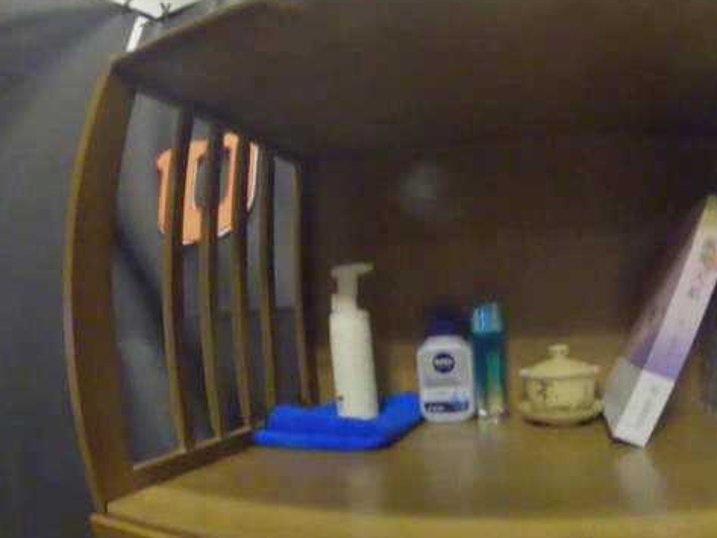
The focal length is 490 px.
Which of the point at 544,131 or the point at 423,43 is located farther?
the point at 544,131

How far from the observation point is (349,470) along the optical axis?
0.343m

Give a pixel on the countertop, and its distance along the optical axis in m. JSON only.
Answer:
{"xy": [523, 476], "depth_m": 0.284}

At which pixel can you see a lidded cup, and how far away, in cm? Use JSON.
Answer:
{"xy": [560, 384], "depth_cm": 40.9}

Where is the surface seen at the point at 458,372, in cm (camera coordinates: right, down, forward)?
(10.3, 12.3, 49.1)

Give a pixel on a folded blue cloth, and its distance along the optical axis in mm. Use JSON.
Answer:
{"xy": [337, 425], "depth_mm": 425}

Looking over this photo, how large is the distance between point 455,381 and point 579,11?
1.372 ft

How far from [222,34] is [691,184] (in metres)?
0.498

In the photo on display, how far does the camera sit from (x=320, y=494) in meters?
0.292

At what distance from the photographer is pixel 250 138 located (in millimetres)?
520

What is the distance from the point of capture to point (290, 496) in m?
0.293

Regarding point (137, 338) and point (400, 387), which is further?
point (137, 338)

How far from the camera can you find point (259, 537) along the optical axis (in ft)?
0.742

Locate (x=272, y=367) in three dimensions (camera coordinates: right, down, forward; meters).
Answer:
(-0.096, 0.118, 0.515)

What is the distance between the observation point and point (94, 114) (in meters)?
0.319

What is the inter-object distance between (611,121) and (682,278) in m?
0.239

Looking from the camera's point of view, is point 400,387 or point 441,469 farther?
point 400,387

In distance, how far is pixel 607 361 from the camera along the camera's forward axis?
0.464 m

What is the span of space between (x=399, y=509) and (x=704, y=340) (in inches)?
14.89

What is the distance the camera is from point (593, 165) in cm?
49.9

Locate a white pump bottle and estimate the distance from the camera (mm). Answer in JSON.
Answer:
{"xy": [352, 341], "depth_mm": 502}
